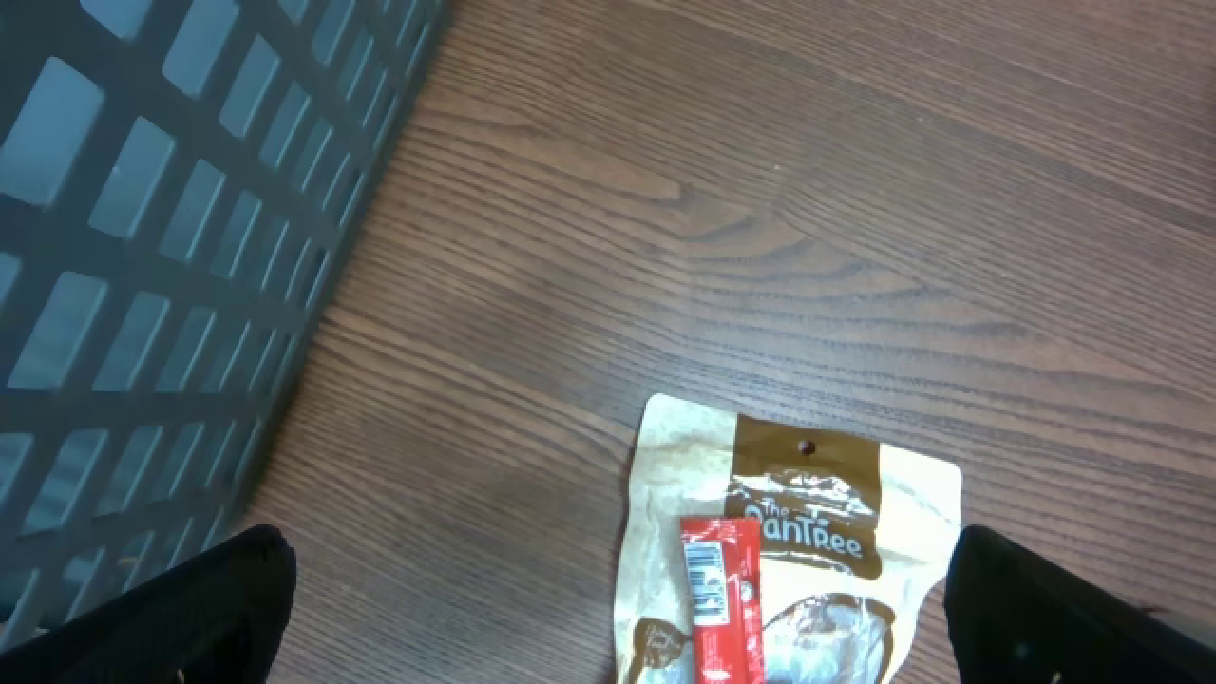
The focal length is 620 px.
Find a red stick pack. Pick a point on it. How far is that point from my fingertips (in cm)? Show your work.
Where the fingertips would meet: at (605, 562), depth: about 9.5 cm
Red stick pack: at (719, 538), depth: about 26.0 cm
Forward = object depth - fingertip depth = 26.0 - 9.5 = 16.5 cm
Right of the fingertips: about 4.6 cm
Down from the fingertips: about 4.9 cm
Total distance = sqrt(forward^2 + right^2 + down^2) = sqrt(16.5^2 + 4.6^2 + 4.9^2) = 17.8 cm
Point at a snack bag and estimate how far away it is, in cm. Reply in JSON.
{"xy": [850, 500], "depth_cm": 27.7}
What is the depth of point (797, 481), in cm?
27.9
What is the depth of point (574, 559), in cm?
28.7
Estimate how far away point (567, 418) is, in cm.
29.5
